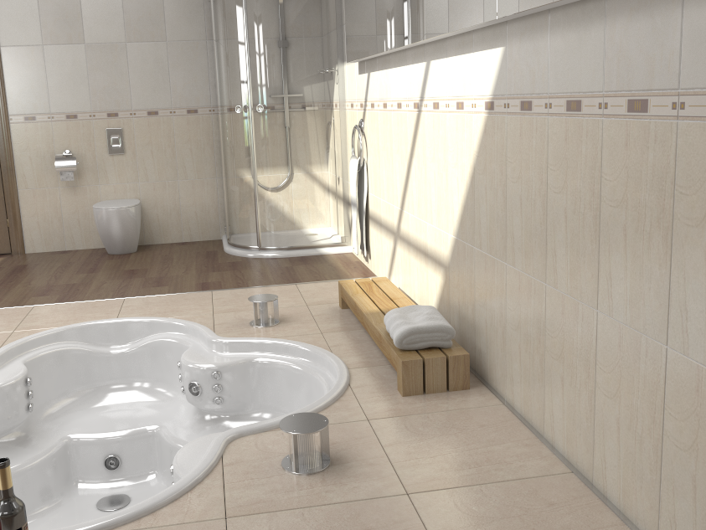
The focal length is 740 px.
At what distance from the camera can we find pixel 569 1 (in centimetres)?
189

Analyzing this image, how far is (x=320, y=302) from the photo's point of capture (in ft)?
13.3

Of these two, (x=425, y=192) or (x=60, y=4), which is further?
(x=60, y=4)

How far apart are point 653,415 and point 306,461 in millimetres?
982

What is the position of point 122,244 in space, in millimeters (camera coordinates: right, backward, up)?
(-1721, -5501, 150)

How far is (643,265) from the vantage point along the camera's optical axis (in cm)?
176

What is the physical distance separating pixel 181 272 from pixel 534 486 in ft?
10.8

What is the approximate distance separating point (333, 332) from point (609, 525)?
180 cm

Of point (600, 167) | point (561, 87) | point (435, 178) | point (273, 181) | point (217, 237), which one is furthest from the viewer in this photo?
point (217, 237)

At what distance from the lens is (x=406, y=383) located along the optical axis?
274 cm

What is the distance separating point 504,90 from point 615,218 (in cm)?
77

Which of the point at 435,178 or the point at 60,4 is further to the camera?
the point at 60,4

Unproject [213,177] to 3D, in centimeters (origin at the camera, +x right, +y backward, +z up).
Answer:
(-112, -591, 71)

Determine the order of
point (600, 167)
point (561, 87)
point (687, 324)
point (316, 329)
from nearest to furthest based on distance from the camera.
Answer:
point (687, 324) → point (600, 167) → point (561, 87) → point (316, 329)

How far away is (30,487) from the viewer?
10.5ft

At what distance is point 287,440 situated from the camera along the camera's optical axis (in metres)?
2.42

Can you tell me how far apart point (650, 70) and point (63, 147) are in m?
4.93

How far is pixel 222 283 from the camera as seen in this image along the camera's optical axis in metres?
4.55

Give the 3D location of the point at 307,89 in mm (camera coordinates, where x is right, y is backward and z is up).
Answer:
(-310, -5056, 1206)

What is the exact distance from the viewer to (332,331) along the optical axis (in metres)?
3.54

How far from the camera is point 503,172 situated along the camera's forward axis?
8.27ft

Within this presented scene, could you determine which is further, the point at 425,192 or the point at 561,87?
the point at 425,192

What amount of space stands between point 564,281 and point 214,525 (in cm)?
118
